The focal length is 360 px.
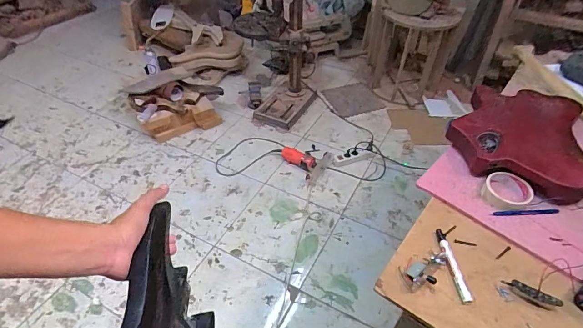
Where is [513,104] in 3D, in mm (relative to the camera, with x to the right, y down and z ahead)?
(558, -151, 913)

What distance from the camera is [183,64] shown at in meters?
2.237

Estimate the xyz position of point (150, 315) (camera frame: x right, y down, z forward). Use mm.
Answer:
(-165, 178, 425)

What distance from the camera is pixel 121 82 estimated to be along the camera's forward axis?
7.479 feet

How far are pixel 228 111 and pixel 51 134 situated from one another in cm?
94.9

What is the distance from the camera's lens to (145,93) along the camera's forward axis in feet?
6.152

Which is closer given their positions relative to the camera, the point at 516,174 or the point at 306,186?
the point at 516,174

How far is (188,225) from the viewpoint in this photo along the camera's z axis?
1.548 m

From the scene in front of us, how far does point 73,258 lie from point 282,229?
1.165m

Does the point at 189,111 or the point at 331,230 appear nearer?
the point at 331,230

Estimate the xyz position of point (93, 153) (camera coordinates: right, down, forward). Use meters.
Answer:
(-1.008, -0.052, 1.846)

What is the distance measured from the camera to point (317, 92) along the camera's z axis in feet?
7.283

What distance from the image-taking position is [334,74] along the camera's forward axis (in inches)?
93.11

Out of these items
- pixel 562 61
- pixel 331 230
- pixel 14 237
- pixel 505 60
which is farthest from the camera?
pixel 505 60

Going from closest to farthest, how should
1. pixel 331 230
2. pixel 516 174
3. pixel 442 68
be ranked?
pixel 516 174, pixel 331 230, pixel 442 68

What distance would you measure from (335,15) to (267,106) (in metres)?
0.842

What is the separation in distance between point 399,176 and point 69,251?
5.070 ft

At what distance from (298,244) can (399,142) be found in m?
0.811

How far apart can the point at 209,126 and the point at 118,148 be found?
475 mm

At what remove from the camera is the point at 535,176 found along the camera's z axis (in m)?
0.722

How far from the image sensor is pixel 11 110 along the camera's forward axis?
6.846 ft

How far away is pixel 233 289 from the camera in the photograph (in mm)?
1360

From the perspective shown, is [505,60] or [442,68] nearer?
[505,60]
